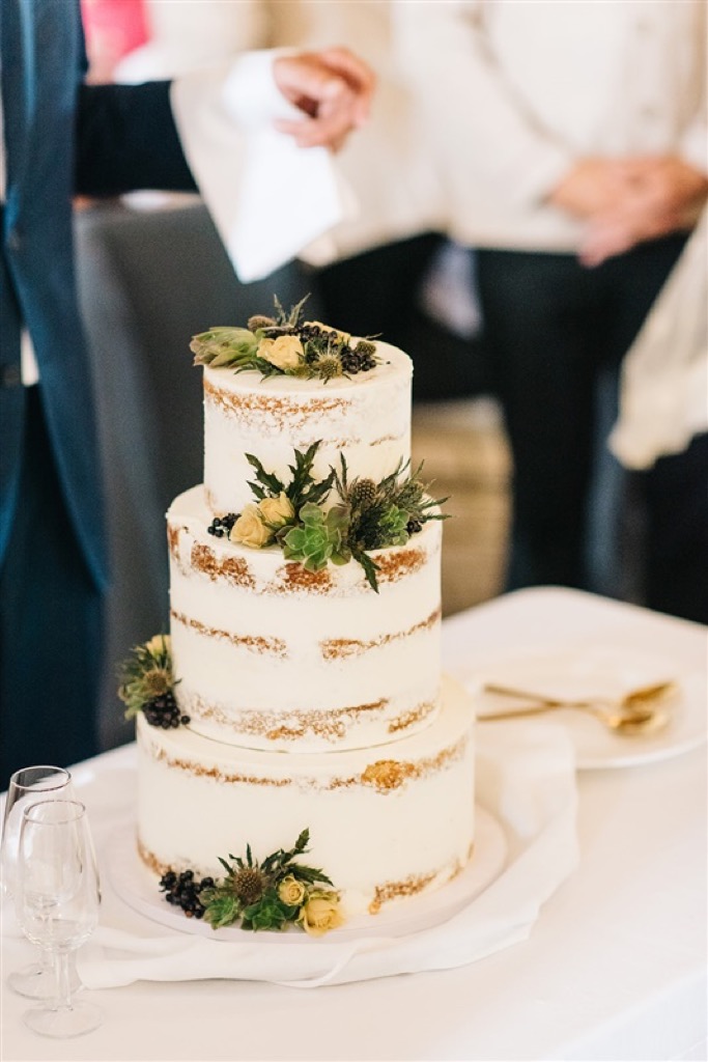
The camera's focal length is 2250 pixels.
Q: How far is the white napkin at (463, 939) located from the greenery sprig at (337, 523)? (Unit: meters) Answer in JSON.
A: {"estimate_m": 0.32}
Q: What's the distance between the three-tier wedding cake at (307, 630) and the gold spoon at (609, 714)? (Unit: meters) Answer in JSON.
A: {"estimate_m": 0.50}
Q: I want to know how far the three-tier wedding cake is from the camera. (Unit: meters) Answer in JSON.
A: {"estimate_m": 1.65}
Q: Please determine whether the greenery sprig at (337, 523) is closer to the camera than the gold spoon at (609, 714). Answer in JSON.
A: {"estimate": true}
